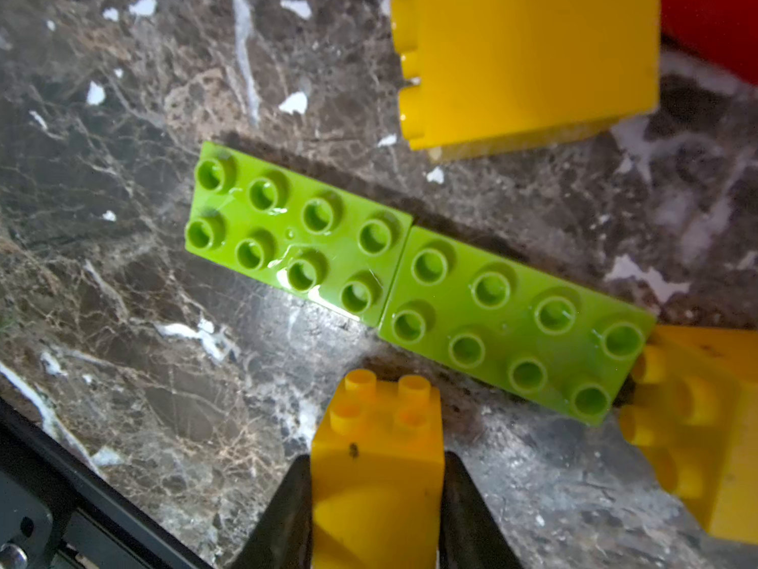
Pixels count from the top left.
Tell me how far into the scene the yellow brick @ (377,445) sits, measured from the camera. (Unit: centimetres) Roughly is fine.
approximately 8 centimetres
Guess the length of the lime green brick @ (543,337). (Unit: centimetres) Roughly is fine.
approximately 6 centimetres
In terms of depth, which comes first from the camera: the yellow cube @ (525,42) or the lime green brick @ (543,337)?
the yellow cube
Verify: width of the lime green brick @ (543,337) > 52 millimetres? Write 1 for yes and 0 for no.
0
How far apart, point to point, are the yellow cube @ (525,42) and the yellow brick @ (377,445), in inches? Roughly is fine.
approximately 3 inches
